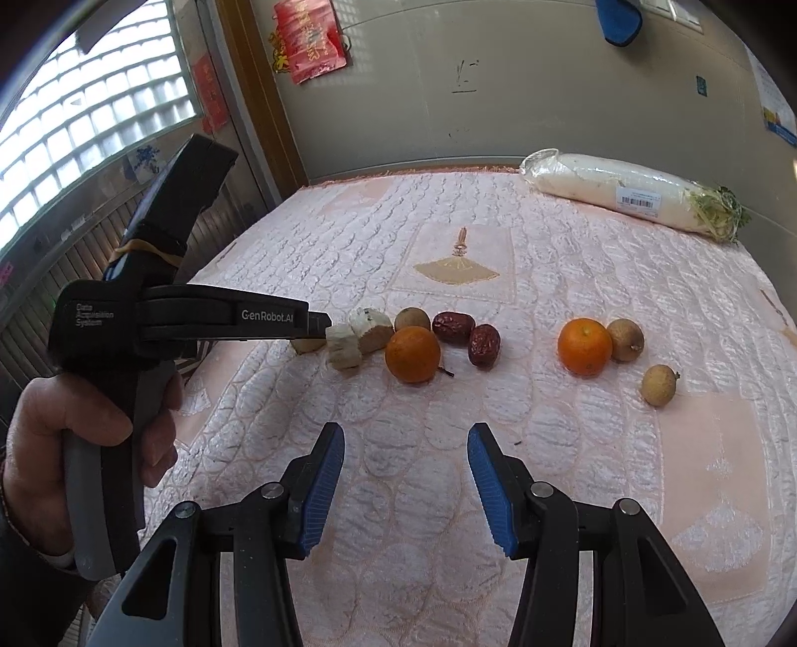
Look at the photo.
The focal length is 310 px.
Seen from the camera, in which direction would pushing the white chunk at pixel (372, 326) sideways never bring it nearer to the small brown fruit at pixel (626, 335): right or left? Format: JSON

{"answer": "left"}

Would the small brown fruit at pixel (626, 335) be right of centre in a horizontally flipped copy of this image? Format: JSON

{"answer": "no"}

